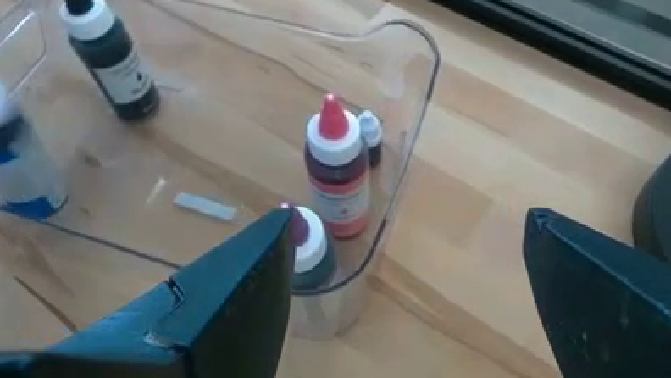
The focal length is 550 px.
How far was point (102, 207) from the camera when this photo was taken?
15.05 inches

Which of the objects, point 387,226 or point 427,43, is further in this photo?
point 427,43

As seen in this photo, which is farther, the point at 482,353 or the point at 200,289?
the point at 482,353

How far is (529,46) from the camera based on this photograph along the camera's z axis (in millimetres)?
431

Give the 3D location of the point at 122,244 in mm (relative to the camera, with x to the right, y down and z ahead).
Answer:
(-136, 35, 368)

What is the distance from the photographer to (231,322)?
73mm

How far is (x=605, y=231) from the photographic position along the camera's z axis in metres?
0.350

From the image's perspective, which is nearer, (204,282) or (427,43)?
(204,282)

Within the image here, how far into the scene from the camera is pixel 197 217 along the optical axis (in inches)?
14.72

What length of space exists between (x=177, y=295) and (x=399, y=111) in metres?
0.348

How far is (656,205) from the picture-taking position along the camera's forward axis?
1.077 ft

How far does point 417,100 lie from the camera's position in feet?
1.347

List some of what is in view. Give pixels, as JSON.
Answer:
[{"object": "clear tub", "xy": [414, 63]}]

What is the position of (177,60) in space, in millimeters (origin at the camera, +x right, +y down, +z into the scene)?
(-126, -104, 446)

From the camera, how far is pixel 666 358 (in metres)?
0.064

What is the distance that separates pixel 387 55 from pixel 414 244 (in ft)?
0.537

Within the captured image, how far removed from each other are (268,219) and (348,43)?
1.194 ft

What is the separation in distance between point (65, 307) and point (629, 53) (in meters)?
0.427
